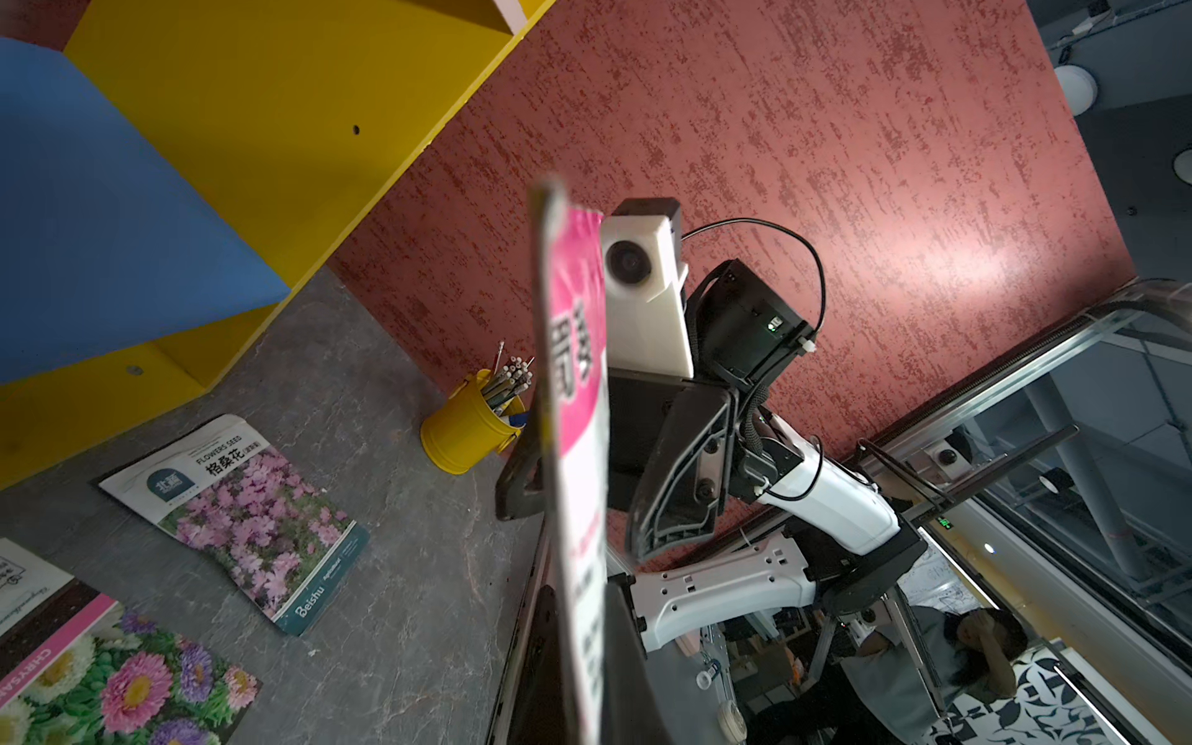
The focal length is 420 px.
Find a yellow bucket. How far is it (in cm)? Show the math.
Position in the image: (465, 430)
Endpoints: (449, 397), (484, 456)
Span in pixels = √((484 − 449)² + (456 − 397)²) = 69 px
Physical span ≈ 8.8 cm
Depth = focal length × physical span ÷ span in pixels = 420 × 8.8 ÷ 69 = 53.6 cm
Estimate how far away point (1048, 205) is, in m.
0.604
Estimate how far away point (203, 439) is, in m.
0.355
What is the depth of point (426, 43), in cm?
27.9
